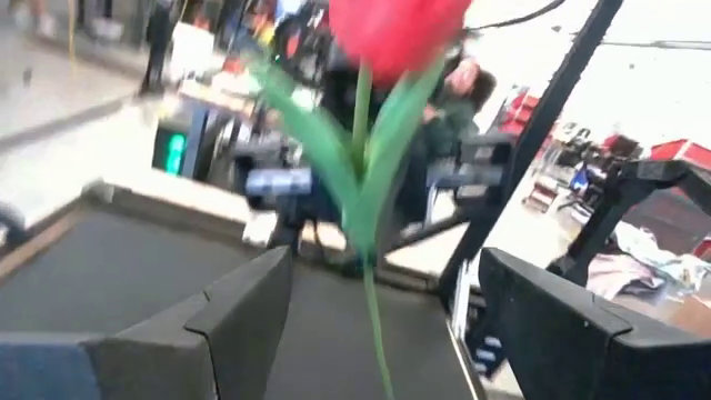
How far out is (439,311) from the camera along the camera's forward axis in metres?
0.745

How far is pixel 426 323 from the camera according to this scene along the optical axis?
69.6 cm

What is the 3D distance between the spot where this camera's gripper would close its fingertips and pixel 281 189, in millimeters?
149

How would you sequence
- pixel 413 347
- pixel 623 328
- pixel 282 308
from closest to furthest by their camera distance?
pixel 623 328, pixel 282 308, pixel 413 347

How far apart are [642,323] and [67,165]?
285.8 centimetres

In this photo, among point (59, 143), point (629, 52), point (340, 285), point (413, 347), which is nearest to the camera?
point (413, 347)

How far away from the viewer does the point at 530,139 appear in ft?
2.085

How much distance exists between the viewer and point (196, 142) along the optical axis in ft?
5.732

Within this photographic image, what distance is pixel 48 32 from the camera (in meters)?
4.168

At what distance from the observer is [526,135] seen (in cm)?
63.5

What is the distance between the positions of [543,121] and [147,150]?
2.891m

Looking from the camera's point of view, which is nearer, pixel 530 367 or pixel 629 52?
pixel 530 367

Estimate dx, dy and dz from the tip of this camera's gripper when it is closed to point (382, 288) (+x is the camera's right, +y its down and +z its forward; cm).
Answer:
(4.2, 15.8, 63.9)

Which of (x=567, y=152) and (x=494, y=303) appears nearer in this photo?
(x=494, y=303)

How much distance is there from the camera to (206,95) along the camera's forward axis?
5.236 feet

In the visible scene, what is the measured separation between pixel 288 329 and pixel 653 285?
269.9 cm

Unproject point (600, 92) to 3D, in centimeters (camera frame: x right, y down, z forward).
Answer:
(324.6, -147.7, 476.7)

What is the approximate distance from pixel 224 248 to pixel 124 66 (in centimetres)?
464.7

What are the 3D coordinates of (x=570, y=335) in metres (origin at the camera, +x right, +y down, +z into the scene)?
(0.040, 0.025, 0.067)

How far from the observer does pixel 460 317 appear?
722 millimetres

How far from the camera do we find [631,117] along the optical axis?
465.3cm

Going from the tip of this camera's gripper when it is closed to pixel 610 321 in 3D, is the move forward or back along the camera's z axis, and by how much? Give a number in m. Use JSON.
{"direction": "back", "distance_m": 0.047}

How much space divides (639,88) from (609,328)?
19.384ft

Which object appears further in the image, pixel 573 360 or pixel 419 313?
pixel 419 313

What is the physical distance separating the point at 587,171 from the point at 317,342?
5.632 meters

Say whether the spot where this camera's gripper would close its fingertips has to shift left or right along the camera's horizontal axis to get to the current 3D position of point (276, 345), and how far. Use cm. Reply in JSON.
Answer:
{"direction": "left", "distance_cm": 3.1}

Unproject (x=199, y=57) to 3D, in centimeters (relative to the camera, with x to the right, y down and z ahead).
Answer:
(-183.7, -169.4, 415.1)
